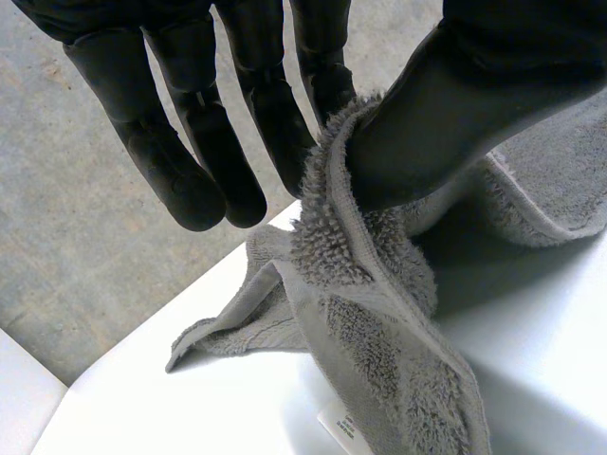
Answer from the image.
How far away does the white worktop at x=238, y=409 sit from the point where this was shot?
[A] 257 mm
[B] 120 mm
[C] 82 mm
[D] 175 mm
[A]
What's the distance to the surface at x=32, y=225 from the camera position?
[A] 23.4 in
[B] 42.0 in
[A]
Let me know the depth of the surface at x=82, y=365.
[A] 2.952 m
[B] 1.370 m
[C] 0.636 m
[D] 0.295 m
[C]
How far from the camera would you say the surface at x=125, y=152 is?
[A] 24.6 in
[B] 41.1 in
[A]
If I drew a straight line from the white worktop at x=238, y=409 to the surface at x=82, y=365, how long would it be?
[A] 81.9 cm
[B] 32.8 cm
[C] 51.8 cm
[C]
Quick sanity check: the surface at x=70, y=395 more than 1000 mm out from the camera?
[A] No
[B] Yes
[A]
